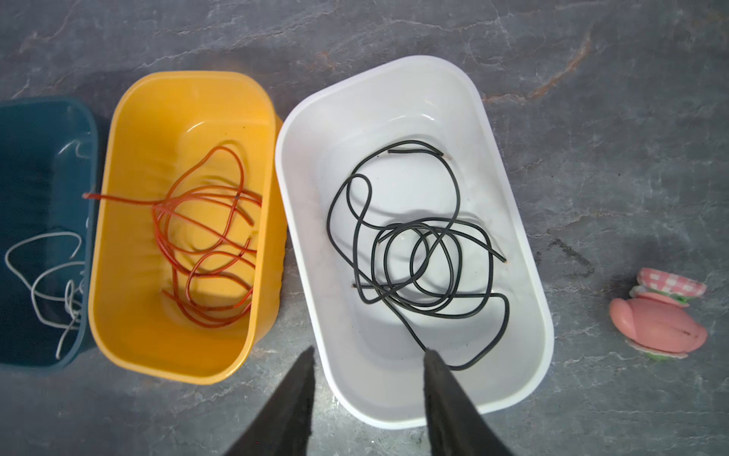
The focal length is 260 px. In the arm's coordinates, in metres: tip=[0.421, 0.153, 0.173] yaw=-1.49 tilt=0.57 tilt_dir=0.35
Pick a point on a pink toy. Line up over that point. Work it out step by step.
Pink toy: pixel (657, 319)
Where the gripper would land: (392, 290)
Offset right in the image ≈ 0.197 m
Offset up in the image ≈ -0.012 m
Image right, in the arm's axes = (cos(yaw), sin(yaw)) = (cos(-1.49), sin(-1.49)) = (0.081, -0.997)
Image up, in the arm's axes = (-sin(yaw), cos(yaw)) = (0.997, 0.081)
Move = offset right * image right + offset up * image up = 0.197 * (0.081, -0.997) + (-0.012) * (0.997, 0.081) = (0.004, -0.197) m
Target = tip + move = (0.421, 0.153) + (0.004, -0.197) = (0.425, -0.044) m
Distance to move = sqrt(0.004^2 + (-0.197)^2) = 0.197 m
Lined up before moving (within 0.02 m)? 0.197 >= 0.02, so no
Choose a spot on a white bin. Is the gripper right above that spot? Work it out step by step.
White bin: pixel (399, 65)
Where the gripper would land: (392, 290)
Offset right in the image ≈ 0.011 m
Offset up in the image ≈ 0.168 m
Image right, in the arm's axes = (cos(yaw), sin(yaw)) = (cos(-1.49), sin(-1.49)) = (0.081, -0.997)
Image up, in the arm's axes = (-sin(yaw), cos(yaw)) = (0.997, 0.081)
Move = offset right * image right + offset up * image up = 0.011 * (0.081, -0.997) + 0.168 * (0.997, 0.081) = (0.168, 0.003) m
Target = tip + move = (0.421, 0.153) + (0.168, 0.003) = (0.589, 0.156) m
Distance to move = sqrt(0.168^2 + 0.003^2) = 0.168 m
Lined up (within 0.02 m)? 0.168 >= 0.02, so no
